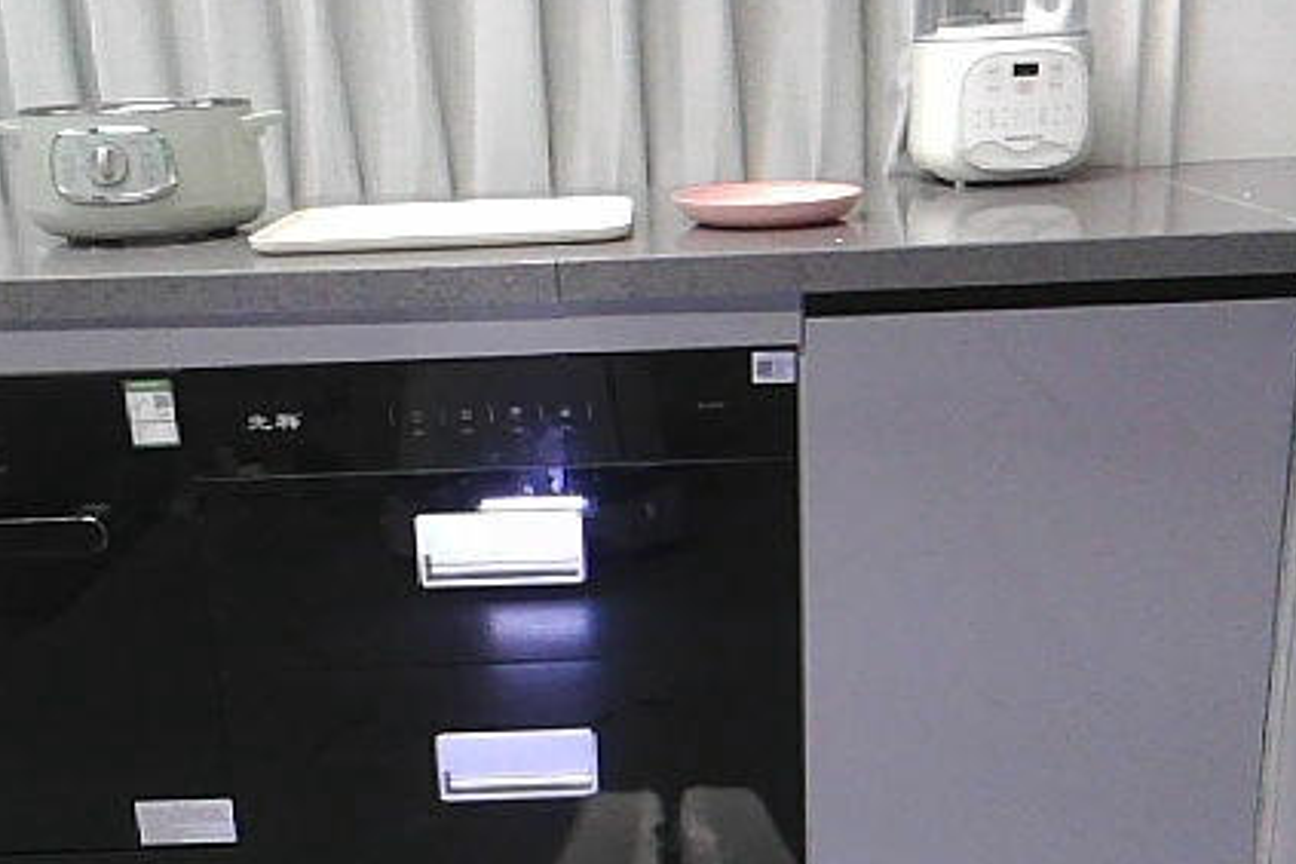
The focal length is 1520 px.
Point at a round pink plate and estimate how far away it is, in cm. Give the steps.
Position in the image: (739, 203)
Edge pixels: (681, 205), (850, 205)
Apparent span = 850 − 681 = 169 px
True span ≈ 16.9 cm
Distance = focal length × true span / apparent span = 1520 × 16.9 / 169 = 152.0 cm
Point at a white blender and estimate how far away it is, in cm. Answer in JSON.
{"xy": [997, 111], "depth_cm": 173.1}
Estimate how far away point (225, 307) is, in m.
1.387
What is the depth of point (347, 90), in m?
1.952
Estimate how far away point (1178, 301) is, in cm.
138.5
